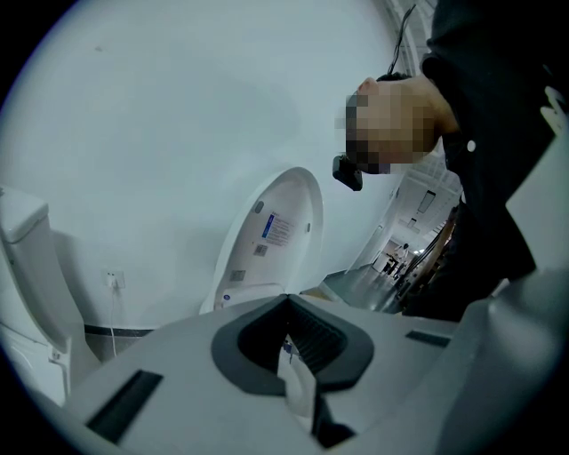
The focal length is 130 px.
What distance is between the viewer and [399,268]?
3877mm

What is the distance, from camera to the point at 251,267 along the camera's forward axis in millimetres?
434

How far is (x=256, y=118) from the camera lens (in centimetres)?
29.1

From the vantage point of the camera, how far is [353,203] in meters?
0.929

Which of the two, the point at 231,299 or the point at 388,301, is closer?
the point at 231,299

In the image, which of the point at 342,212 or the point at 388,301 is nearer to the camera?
the point at 342,212

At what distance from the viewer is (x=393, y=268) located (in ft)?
13.464

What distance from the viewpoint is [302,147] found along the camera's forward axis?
420mm

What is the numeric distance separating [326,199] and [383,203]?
4.711 feet

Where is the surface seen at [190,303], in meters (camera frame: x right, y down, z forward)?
(-0.356, 0.281, 0.406)

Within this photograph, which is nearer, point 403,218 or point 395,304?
point 395,304

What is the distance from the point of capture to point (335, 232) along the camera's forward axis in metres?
0.989

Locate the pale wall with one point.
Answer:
[133, 133]

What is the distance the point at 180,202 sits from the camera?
0.901ft

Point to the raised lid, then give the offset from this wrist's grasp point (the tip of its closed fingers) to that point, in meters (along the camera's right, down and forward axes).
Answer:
[276, 235], offset (-0.040, -0.032, 0.353)

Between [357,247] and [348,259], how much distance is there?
228 mm

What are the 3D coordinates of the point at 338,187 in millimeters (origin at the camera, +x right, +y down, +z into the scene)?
(294, -228, 698)

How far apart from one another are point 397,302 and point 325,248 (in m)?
2.759

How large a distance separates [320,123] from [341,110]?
6.15 inches
